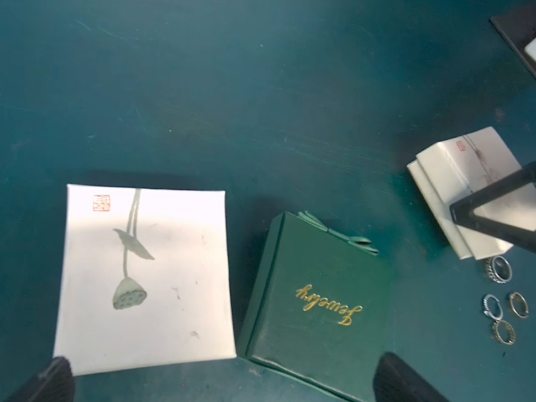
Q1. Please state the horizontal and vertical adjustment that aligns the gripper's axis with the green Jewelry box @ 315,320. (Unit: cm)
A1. right by 5.2, down by 5.8

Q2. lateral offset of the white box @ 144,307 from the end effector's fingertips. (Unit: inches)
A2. left by 1.6

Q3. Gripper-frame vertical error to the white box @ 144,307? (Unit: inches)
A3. down by 1.3

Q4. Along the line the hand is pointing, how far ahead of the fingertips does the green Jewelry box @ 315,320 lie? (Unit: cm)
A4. 6.0

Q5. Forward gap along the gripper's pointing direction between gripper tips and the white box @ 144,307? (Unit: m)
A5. 0.046

